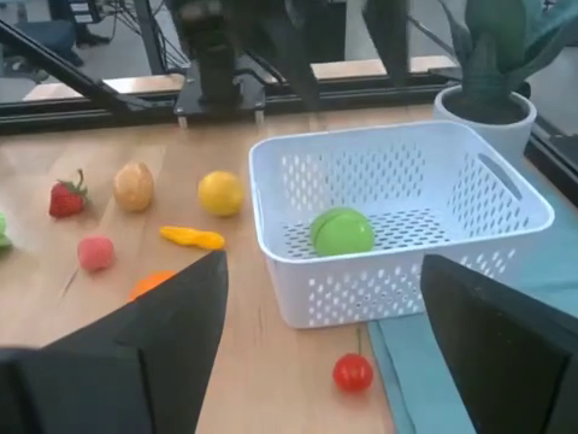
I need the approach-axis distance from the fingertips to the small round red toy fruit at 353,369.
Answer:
Roughly 102 mm
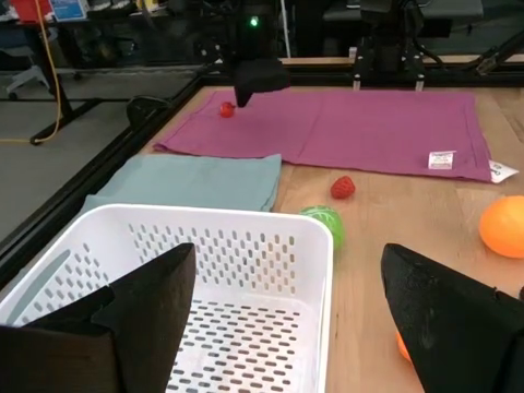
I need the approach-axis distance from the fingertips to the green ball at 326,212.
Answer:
Roughly 204 mm
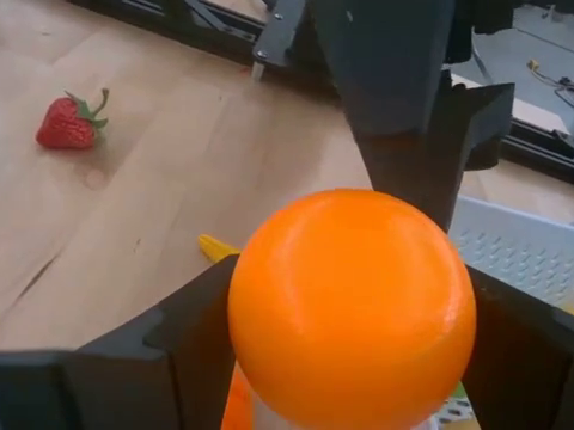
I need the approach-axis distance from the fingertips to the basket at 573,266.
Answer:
Roughly 126 mm
